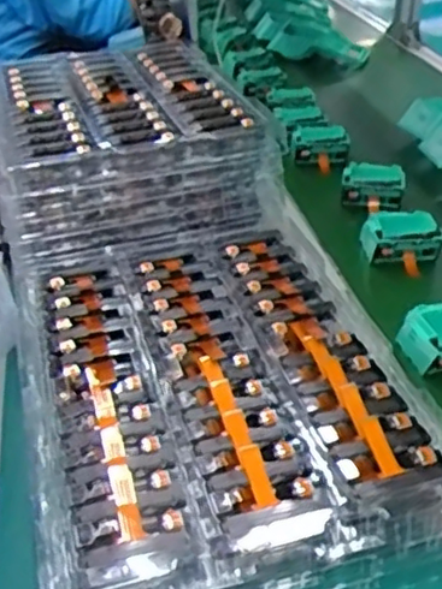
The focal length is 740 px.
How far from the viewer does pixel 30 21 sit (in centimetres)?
144.2

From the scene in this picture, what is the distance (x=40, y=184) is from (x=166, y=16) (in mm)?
414

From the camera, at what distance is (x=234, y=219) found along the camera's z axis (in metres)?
0.74

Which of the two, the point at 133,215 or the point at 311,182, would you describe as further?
the point at 311,182

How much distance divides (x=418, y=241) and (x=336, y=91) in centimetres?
88.1

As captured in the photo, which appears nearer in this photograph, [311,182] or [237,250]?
[237,250]

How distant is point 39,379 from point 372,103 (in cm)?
125.0

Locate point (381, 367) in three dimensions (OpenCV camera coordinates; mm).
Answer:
(118, 54, 542)

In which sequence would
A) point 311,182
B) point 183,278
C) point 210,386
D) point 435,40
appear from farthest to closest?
point 435,40, point 311,182, point 183,278, point 210,386

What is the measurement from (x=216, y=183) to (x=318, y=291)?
161mm

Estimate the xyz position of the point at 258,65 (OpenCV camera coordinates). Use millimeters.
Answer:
(65, -397, 1293)

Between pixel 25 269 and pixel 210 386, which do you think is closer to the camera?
pixel 210 386

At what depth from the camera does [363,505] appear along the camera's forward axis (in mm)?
443

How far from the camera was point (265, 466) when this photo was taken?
468mm

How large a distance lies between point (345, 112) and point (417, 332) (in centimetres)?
108.5

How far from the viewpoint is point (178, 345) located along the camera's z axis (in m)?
0.58

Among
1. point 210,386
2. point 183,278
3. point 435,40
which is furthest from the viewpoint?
point 435,40

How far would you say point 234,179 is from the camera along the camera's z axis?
0.72 meters

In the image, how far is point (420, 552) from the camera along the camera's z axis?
452 mm

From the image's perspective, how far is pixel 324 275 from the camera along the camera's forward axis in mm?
648

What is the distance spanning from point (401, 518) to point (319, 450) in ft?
0.22

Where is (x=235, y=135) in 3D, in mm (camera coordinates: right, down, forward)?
(14, -156, 727)

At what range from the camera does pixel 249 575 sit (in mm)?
424
